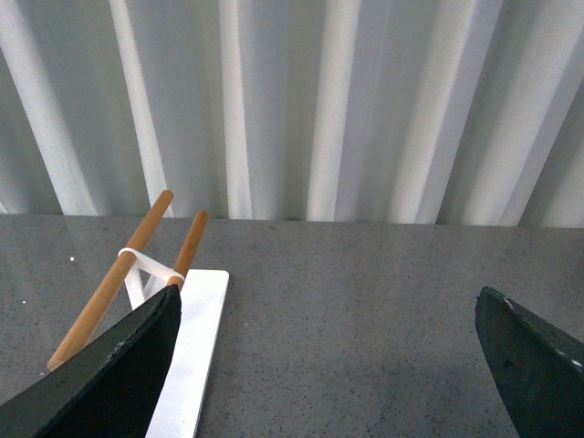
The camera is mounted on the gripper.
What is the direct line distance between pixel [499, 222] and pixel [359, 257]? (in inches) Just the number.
13

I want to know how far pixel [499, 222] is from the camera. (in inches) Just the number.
27

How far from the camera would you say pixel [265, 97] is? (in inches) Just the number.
21

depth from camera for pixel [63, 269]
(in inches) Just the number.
21

